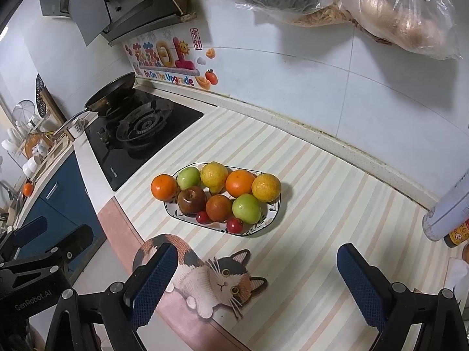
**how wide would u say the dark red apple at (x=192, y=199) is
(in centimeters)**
Approx. 6.3 centimeters.

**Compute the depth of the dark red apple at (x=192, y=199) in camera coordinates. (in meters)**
Approx. 0.392 meters.

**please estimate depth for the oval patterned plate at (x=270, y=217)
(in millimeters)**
Approx. 398 millimeters.

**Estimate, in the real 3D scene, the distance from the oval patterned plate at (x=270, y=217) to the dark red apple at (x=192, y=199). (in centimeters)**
Approx. 16.1 centimeters.

